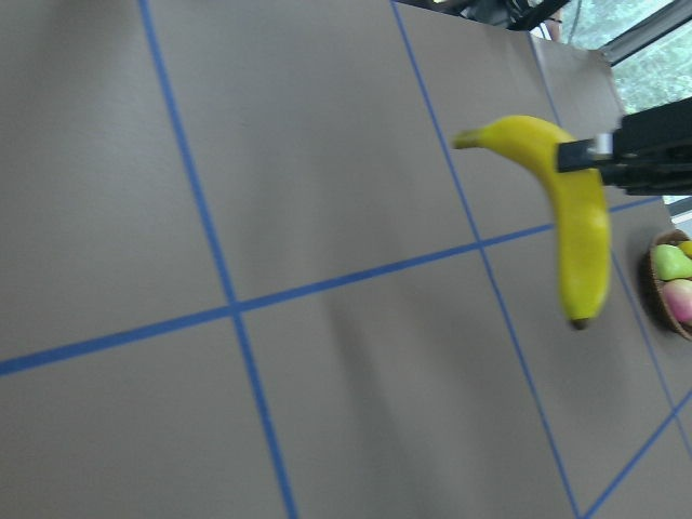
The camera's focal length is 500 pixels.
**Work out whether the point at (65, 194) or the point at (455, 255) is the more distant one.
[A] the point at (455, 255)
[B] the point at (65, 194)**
A

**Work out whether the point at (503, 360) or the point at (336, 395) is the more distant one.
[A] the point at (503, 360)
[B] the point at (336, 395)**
A

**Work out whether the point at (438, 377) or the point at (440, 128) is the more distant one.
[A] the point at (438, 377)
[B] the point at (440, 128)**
B

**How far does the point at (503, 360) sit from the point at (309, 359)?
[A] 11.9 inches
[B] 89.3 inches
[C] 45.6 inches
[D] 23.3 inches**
A

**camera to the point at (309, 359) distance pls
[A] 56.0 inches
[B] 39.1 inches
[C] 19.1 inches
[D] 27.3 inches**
C

